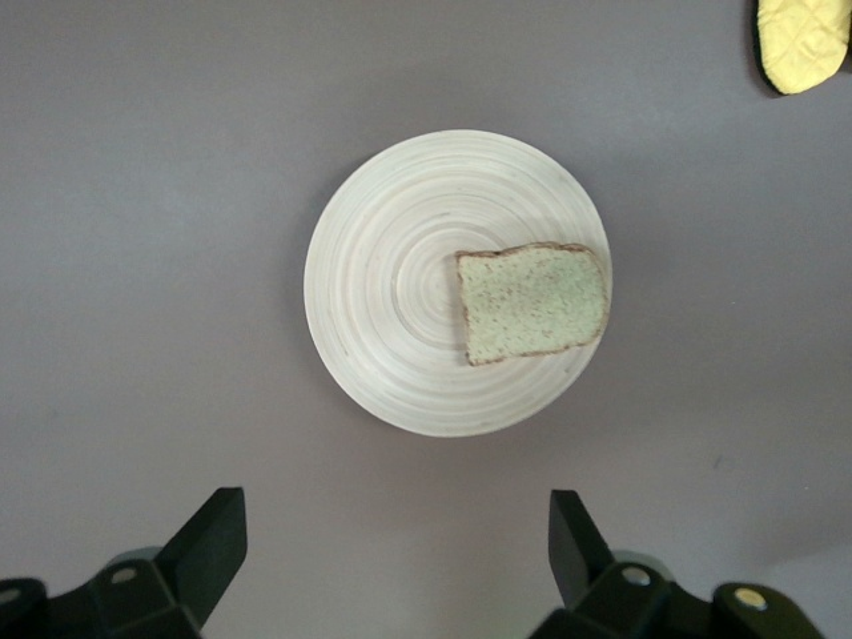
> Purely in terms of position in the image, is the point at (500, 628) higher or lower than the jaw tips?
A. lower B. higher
A
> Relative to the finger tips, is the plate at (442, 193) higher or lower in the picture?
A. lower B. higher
B
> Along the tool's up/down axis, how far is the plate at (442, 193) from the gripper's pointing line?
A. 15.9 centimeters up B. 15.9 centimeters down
A
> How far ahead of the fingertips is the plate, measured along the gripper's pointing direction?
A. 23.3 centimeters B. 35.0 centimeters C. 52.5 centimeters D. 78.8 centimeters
B
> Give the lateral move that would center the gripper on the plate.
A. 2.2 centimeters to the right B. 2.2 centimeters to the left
A
